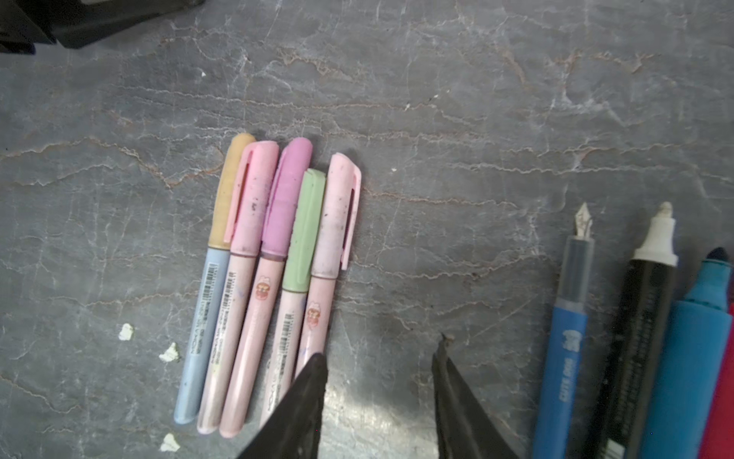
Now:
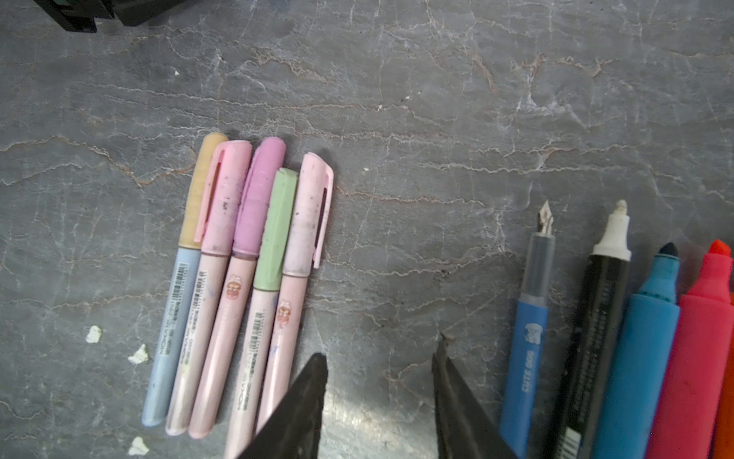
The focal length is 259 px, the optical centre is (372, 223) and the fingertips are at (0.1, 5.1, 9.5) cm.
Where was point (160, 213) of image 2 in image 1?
[189, 213]
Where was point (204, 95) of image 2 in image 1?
[231, 95]
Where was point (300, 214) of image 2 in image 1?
[329, 216]
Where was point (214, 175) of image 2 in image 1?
[243, 176]
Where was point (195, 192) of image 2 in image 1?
[224, 193]
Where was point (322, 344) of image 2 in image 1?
[350, 346]
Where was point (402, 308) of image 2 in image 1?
[432, 312]
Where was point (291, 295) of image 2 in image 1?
[320, 296]
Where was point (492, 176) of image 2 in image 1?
[525, 177]
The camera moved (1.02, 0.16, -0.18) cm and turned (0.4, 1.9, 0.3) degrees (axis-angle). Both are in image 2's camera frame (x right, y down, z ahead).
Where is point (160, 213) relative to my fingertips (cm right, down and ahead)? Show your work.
Match in image 1: (189, 213)
Lens distortion: small
Without the rotation = (189, 213) rotated by (-0.4, -1.9, -0.3) degrees = (176, 216)
Parallax in x = 176 - 160 = 16 px
Pixels from centre = 176 - 372 = -196 px
Depth = (focal length * move right - pixels from centre * move ahead) / parallax = (259 * 1.02 - (-196) * (-0.18)) / 16 = (264.18 - 35.28) / 16 = 228.9 / 16 = 14.3 cm
Right of the camera = (x - centre x) * depth / focal length = (160 - 372) * 14.3 / 259 = -11.7 cm
Down from the camera = (y - centre y) * depth / focal length = (213 - 223) * 14.3 / 259 = -0.6 cm
From the fingertips = (right, down, depth) - fingertips = (-11.7, -0.6, 14.3) - (0.1, 5.1, 9.5) = (-11.8, -5.7, 4.8) cm
Between the fingers? no
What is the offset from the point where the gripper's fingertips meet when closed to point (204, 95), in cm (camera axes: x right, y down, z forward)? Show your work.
Match in image 1: (231, 95)
Lens distortion: small
Without the rotation = (231, 95) rotated by (-0.4, -1.9, -0.3) degrees = (219, 96)
Parallax in x = 219 - 204 = 15 px
Pixels from centre = 219 - 372 = -153 px
Depth = (focal length * move right - pixels from centre * move ahead) / parallax = (259 * 1.02 - (-153) * (-0.18)) / 15 = (264.18 - 27.54) / 15 = 236.64 / 15 = 15.8 cm
Right of the camera: about -10.4 cm
Down from the camera: about -7.3 cm
From the fingertips = (right, down, depth) - fingertips = (-10.4, -7.3, 15.8) - (0.1, 5.1, 9.5) = (-10.5, -12.4, 6.3) cm
Between the fingers? no
